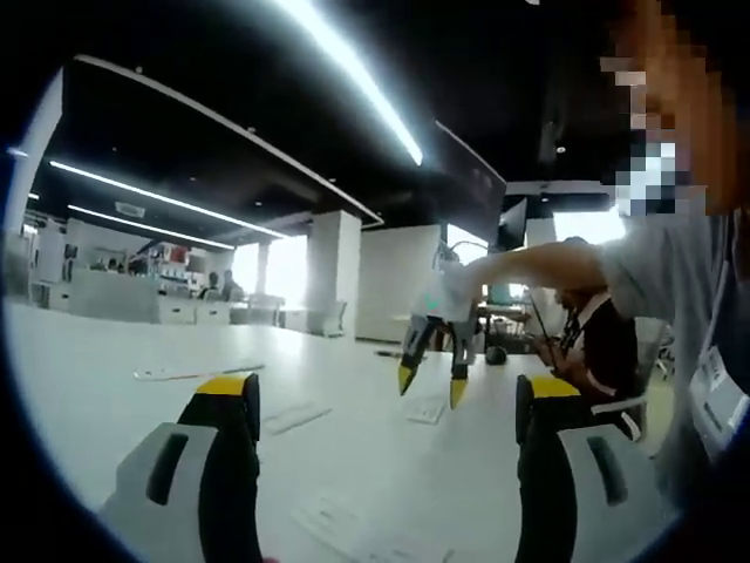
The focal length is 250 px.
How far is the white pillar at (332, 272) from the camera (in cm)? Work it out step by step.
Real size ~ 95.4 cm
Edges: (308, 272), (357, 274)
Apparent size = sqrt((357 - 308)**2 + (274 - 272)**2) = 49 px
Depth = focal length * real size / apparent size = 250 * 95.4 / 49 = 486.7 cm
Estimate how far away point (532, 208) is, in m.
3.954
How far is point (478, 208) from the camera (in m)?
1.088
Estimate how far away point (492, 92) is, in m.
1.916
